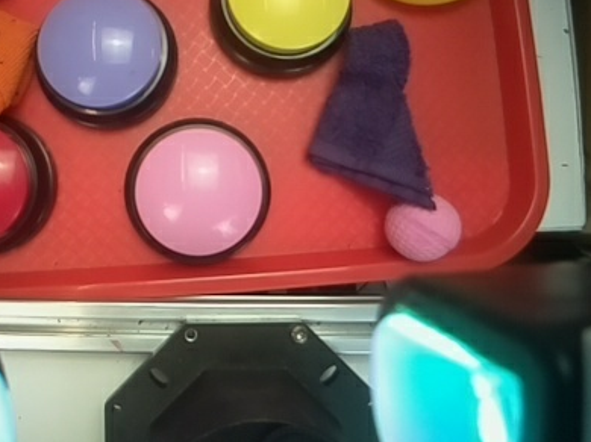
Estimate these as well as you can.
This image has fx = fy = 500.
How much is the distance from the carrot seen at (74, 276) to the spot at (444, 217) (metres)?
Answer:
not visible
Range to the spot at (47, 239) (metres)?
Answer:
0.287 m
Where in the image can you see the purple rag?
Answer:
(376, 115)
